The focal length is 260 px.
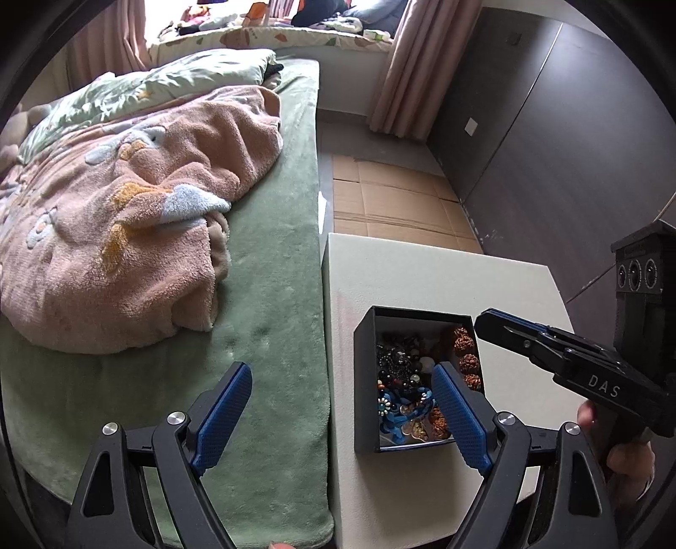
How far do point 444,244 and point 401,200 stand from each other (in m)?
0.289

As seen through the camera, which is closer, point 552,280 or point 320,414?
point 320,414

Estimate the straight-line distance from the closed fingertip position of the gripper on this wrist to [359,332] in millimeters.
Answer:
106

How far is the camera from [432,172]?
1.326m

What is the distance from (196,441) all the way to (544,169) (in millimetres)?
1104

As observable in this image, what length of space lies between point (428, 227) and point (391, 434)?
1.001 metres

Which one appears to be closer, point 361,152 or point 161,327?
point 161,327

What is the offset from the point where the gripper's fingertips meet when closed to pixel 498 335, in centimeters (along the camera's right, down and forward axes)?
(10.0, -0.9, 1.0)

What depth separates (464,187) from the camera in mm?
1163

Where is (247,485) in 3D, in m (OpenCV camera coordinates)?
(-0.077, 0.160, 0.164)

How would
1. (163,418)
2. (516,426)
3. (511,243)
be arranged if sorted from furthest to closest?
(511,243)
(163,418)
(516,426)

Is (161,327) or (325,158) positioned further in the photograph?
(325,158)

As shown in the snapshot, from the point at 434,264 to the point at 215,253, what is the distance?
10.59 inches

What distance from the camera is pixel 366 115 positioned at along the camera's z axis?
54.54 inches

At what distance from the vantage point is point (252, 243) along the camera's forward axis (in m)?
0.287

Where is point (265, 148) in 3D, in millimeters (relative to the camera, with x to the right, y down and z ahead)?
(-115, -225, 348)

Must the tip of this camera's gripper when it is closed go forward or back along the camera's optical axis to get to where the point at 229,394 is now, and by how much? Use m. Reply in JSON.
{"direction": "back", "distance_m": 0.042}

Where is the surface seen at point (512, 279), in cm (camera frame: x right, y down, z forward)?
(27.8, -2.3, 35.3)

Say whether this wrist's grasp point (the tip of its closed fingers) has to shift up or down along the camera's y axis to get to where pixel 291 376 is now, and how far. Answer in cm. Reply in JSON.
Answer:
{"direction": "down", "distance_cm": 4.0}

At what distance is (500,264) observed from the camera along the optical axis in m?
0.365

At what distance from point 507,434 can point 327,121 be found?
1.786 m

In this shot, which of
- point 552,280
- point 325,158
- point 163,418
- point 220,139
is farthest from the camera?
point 325,158

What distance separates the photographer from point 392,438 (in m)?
0.194

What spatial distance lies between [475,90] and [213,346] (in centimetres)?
159.0

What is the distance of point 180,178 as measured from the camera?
0.765ft

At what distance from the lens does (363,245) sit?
12.63 inches

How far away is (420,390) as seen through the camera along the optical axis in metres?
0.203
